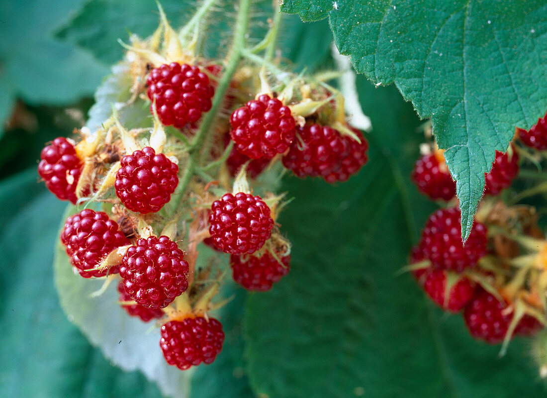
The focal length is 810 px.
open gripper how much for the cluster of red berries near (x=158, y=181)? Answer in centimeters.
6.0
